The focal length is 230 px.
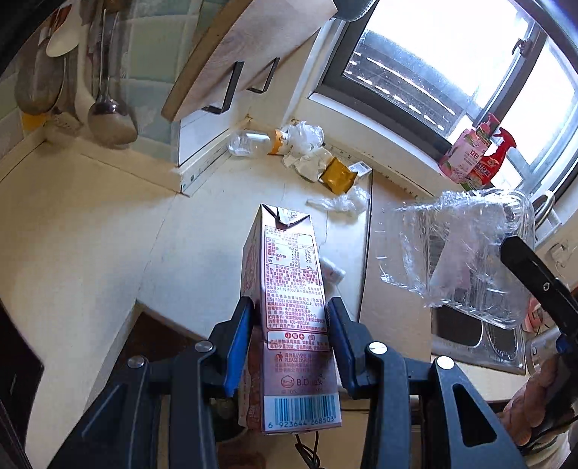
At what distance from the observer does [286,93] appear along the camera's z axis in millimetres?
435

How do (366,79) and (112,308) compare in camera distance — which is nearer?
(112,308)

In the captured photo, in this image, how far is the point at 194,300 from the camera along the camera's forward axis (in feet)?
0.830

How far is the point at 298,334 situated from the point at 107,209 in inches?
13.62

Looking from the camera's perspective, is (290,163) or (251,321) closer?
(251,321)

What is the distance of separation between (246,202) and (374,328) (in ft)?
0.921

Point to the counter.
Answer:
(81, 254)

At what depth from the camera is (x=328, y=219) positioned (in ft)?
1.371

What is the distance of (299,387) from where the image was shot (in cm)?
8.6

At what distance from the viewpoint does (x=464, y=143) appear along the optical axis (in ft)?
1.611

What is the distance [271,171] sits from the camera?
45.1 centimetres

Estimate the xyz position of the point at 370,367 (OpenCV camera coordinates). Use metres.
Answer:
(0.030, 0.047, 0.070)

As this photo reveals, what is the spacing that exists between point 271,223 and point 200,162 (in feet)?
0.941

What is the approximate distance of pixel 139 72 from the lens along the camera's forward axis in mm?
206

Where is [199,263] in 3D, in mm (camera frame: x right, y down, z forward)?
(-117, 37, 284)

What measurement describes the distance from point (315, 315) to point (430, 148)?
73.6 cm

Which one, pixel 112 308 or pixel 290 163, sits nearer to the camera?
pixel 112 308

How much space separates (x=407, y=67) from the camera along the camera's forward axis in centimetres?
49.9
